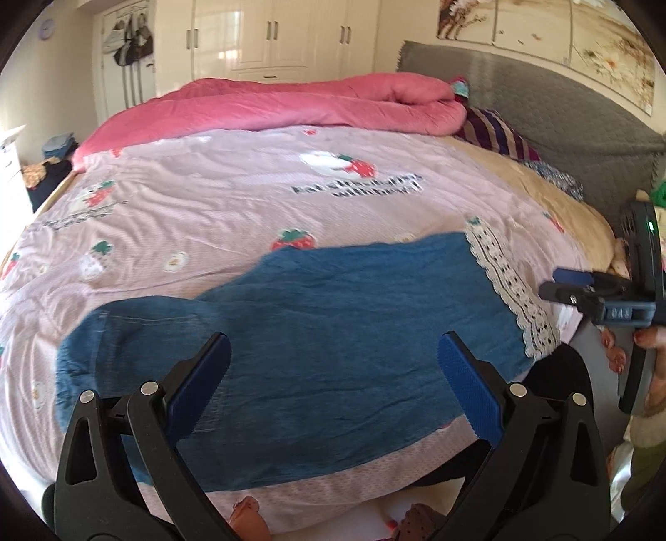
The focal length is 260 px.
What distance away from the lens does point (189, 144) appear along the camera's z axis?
54.4cm

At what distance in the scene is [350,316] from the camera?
226mm

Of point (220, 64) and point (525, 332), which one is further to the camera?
point (220, 64)

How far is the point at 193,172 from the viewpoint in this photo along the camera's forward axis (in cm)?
44.2

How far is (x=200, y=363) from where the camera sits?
79 millimetres

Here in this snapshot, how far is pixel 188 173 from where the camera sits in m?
0.437

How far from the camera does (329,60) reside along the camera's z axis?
2.104 metres

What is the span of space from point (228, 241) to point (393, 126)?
29.20 inches

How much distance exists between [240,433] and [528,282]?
14.97 inches

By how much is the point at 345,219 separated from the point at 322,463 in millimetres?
306

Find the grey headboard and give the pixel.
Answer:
[541,96]

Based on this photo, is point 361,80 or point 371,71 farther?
point 371,71

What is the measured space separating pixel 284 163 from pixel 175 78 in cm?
245.2

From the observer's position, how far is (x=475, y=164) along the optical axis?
2.079ft

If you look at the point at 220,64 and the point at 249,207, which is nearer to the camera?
the point at 249,207

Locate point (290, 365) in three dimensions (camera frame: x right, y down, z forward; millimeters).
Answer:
(-32, 77, 186)

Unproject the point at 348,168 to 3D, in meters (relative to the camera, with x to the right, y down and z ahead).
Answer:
(0.033, -0.195, 0.487)

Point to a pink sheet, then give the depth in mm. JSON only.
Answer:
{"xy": [207, 207], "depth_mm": 355}

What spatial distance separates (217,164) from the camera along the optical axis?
1.541 ft
